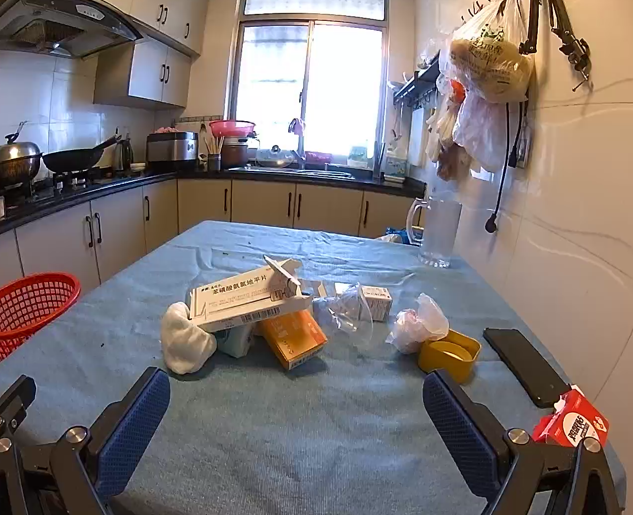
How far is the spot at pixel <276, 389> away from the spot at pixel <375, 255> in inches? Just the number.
18.2
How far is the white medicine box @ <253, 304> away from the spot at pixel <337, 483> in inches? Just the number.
6.9
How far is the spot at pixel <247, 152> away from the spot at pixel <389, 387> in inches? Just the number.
78.2
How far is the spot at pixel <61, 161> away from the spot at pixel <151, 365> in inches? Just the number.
51.2
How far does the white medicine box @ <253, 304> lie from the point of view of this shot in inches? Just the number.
11.0
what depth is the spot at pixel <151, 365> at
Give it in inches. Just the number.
10.0
